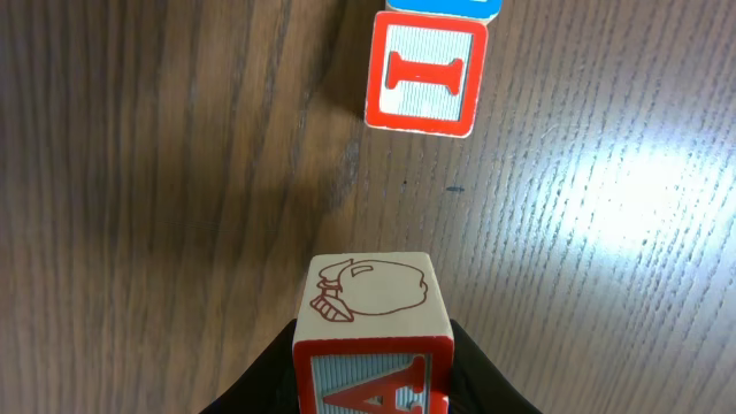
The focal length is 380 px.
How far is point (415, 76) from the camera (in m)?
0.10
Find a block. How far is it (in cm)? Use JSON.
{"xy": [374, 343], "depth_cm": 7.0}
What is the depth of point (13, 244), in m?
0.15
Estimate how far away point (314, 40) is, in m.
0.13
